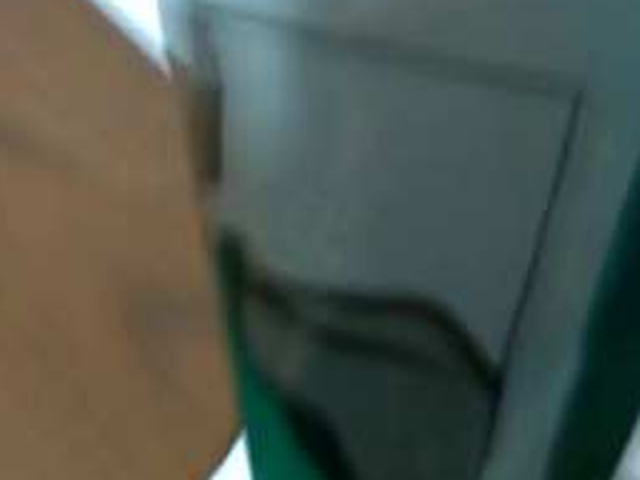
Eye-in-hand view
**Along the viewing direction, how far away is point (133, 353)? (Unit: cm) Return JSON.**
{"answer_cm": 34.6}

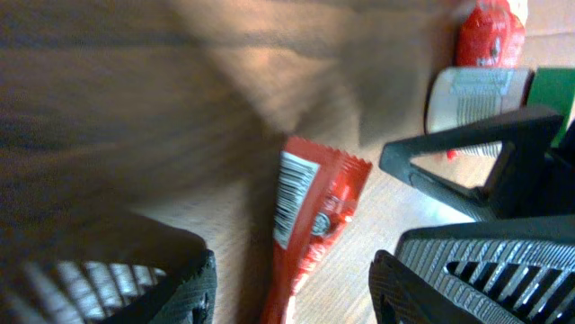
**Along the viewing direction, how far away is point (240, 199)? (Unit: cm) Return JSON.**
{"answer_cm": 10.2}

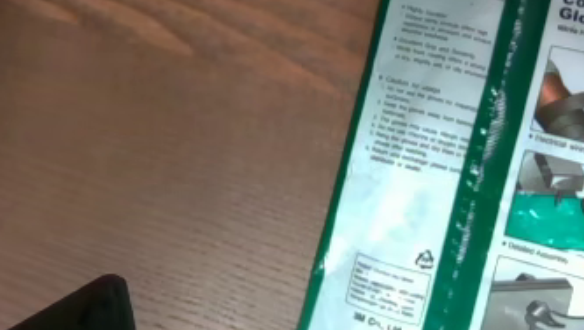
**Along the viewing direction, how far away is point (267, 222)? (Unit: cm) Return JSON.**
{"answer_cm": 27.4}

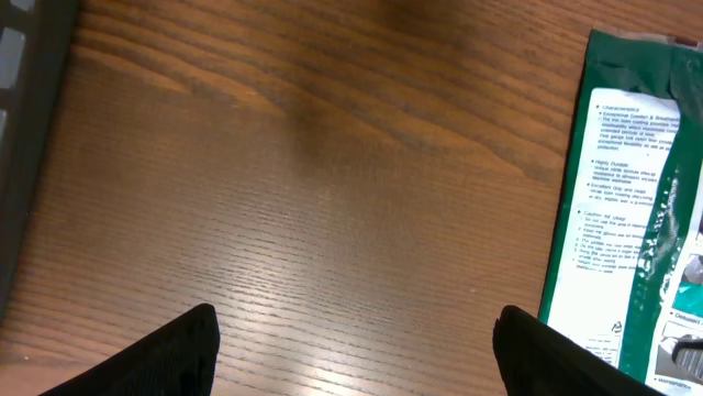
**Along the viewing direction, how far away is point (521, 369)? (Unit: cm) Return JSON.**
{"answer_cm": 8.3}

